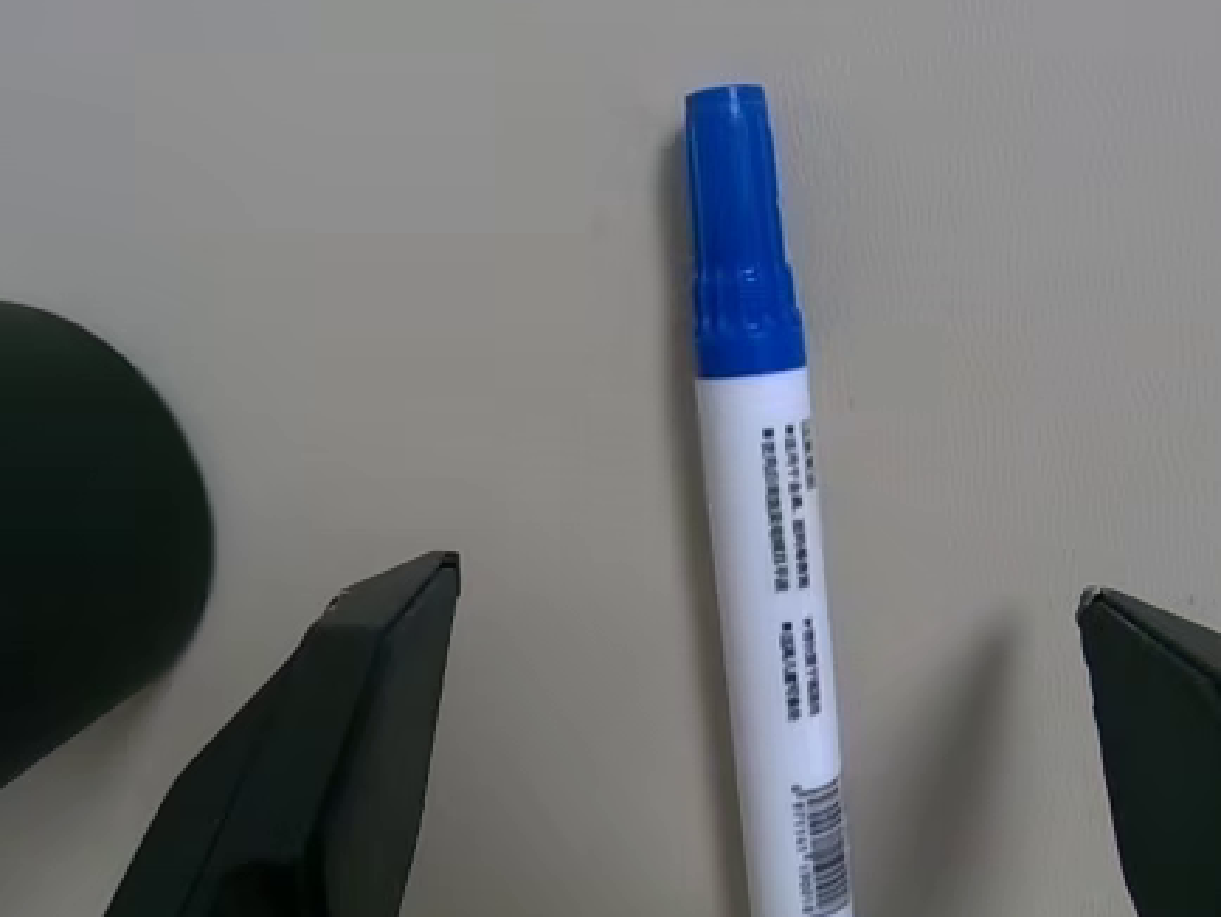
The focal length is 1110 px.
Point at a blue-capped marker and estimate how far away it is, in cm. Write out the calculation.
Location: (777, 659)
Edges: (715, 586), (824, 576)
Span in pixels = sqrt((824 - 715)**2 + (586 - 576)**2) = 109 px
True span ~ 1.4 cm
Distance from the camera = focal length * true span / span in pixels = 1110 * 1.4 / 109 = 14.3 cm
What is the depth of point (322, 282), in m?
0.155
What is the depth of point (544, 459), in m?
0.157
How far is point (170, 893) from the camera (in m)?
0.074
